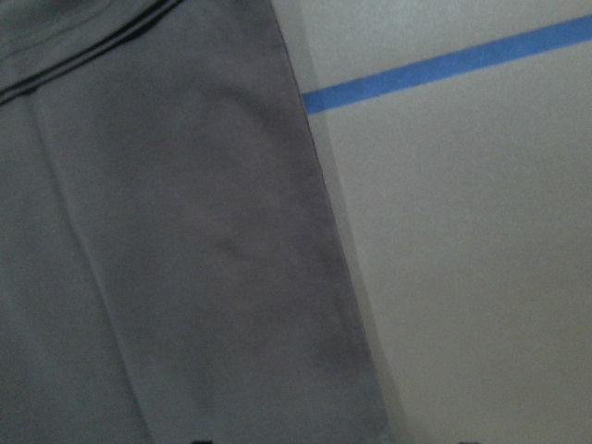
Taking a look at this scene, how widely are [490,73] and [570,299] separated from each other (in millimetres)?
98

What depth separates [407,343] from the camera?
0.184m

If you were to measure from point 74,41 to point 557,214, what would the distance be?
0.240 meters

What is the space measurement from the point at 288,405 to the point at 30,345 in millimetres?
135

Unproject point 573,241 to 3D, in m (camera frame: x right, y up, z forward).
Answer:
(0.111, -0.009, 0.171)

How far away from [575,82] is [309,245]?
128 millimetres

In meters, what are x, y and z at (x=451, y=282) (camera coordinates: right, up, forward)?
(0.065, -0.026, 0.180)

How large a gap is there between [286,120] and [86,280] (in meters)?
0.126

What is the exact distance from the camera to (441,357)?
181 millimetres

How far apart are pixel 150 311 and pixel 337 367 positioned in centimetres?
9.2

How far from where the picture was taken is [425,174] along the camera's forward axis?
183mm

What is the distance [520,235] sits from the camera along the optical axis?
17.5 centimetres

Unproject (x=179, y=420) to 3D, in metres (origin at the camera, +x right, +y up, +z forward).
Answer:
(-0.055, -0.093, 0.199)

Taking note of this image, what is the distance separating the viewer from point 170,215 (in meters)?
0.204

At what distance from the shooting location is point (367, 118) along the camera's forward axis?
189 millimetres

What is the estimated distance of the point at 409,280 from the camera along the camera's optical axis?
184mm

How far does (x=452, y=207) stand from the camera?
181 millimetres

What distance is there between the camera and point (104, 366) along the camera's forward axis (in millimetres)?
208
